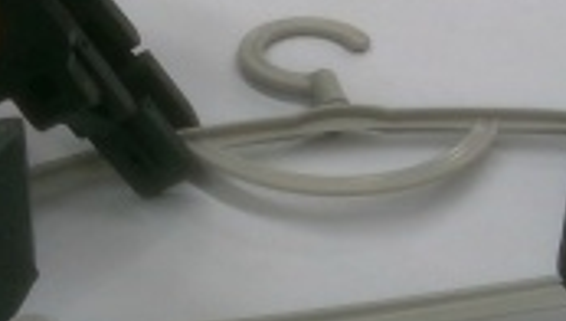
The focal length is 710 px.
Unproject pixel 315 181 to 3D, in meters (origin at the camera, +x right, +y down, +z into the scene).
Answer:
(0.012, 0.007, 0.262)

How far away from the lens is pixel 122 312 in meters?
0.226

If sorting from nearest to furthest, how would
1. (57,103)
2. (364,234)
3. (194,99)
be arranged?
(57,103) → (364,234) → (194,99)

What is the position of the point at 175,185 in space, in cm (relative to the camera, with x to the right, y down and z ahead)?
(-4.1, 0.9, 26.9)

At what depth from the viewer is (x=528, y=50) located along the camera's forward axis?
0.346m

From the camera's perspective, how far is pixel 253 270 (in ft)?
0.790

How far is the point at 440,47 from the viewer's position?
34.7 cm

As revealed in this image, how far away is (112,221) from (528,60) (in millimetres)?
207

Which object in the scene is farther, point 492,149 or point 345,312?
point 492,149

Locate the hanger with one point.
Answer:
(358,165)

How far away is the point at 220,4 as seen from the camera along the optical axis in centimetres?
37.2

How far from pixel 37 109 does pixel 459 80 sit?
7.75 inches

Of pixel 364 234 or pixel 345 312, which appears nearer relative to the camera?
pixel 345 312

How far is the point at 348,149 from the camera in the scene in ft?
0.943

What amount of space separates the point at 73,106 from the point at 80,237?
0.065 meters

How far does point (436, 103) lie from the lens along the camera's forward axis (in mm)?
313

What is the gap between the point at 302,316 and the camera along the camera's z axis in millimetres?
225

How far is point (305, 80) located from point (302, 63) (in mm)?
23
